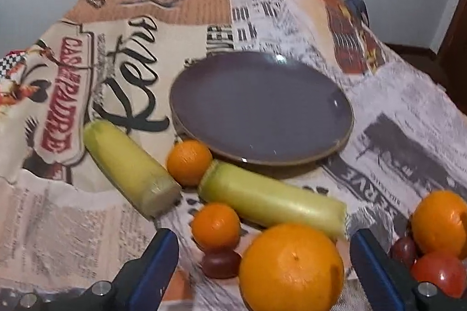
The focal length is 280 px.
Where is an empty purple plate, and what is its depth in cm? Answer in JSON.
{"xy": [260, 108], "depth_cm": 29.6}
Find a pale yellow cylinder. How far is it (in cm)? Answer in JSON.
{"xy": [272, 205], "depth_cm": 19.1}
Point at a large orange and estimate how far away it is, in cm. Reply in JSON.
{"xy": [291, 274], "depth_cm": 14.0}
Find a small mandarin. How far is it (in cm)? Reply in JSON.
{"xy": [216, 225], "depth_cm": 17.7}
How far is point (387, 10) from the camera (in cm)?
153.7
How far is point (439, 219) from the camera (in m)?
0.185
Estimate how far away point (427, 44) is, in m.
1.884
